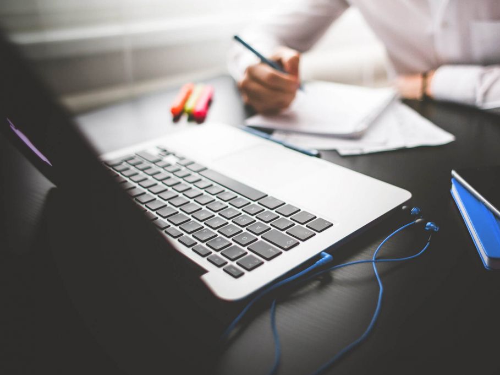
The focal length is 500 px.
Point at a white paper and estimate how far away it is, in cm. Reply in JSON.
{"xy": [379, 135], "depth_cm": 57.8}
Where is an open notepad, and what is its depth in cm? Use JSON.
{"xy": [329, 110], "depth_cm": 64.1}
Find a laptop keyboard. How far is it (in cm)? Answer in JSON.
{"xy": [214, 210], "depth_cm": 40.6}
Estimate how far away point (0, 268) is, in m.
0.374
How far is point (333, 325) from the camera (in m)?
0.312
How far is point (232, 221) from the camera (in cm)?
38.9
